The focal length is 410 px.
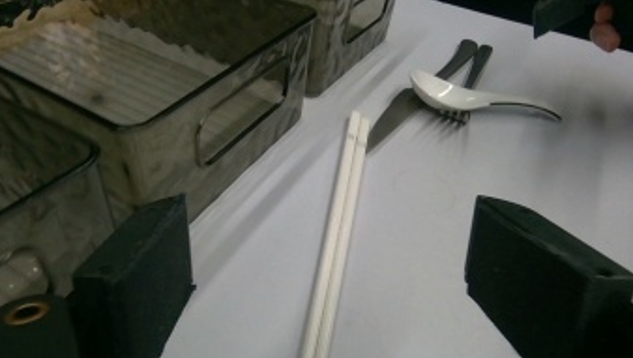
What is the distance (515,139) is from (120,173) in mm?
275

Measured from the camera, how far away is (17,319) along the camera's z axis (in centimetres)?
5.9

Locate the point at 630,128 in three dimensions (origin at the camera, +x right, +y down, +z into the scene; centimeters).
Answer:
(25.5, -4.1, 34.6)

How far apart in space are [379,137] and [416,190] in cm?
5.2

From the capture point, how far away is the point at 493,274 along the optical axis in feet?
0.29

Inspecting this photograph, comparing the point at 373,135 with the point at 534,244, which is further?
the point at 373,135

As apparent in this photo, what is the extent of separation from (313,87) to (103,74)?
0.16 meters

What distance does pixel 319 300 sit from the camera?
19.2cm

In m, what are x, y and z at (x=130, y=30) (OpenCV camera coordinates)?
(-0.163, -0.130, 0.349)

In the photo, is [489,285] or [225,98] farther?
[225,98]

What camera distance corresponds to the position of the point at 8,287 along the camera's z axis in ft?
0.41

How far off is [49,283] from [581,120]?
1.258ft

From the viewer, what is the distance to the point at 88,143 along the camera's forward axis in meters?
0.14

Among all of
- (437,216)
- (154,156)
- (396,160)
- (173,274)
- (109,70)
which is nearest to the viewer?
(173,274)

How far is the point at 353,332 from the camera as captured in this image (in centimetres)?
18.3

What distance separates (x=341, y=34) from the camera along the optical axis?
31.0cm

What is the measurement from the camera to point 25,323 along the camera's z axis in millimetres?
57

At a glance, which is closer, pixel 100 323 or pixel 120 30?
pixel 100 323

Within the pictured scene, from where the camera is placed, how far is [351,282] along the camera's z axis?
0.20 metres

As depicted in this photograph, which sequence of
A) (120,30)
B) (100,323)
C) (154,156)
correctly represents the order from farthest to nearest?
(120,30), (154,156), (100,323)

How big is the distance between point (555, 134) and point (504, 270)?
0.28m

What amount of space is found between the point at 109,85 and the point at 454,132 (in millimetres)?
260

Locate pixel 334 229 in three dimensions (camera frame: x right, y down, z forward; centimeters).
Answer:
(1.0, 2.8, 22.5)
